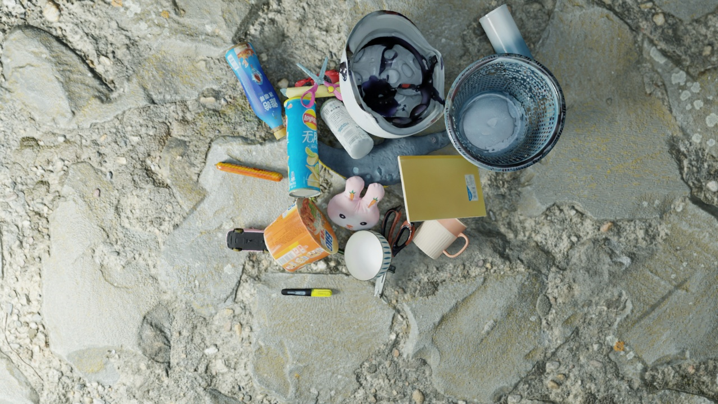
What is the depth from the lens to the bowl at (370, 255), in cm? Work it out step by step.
Opposite edges: (367, 230), (367, 280)
Real size across the line of sight ≈ 11.6 cm
Size in the image = 280 - 230 = 50 px
Focal length ≈ 510 px
Distance = focal length * real size / size in the image = 510 * 11.6 / 50 = 118.3 cm
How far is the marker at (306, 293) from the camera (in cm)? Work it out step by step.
Opposite edges: (281, 292), (332, 292)
Real size across the line of sight ≈ 12.3 cm
Size in the image = 332 - 281 = 51 px
Distance = focal length * real size / size in the image = 510 * 12.3 / 51 = 123.0 cm
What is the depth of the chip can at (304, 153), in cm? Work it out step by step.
Opposite edges: (299, 98), (304, 197)
Real size across the line of sight ≈ 21.6 cm
Size in the image = sqrt((304 - 299)^2 + (197 - 98)^2) = 99 px
Distance = focal length * real size / size in the image = 510 * 21.6 / 99 = 111.3 cm
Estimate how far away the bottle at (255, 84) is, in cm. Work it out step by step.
Opposite edges: (234, 45), (283, 137)
Real size across the line of sight ≈ 23.1 cm
Size in the image = sqrt((283 - 234)^2 + (137 - 45)^2) = 104 px
Distance = focal length * real size / size in the image = 510 * 23.1 / 104 = 113.3 cm
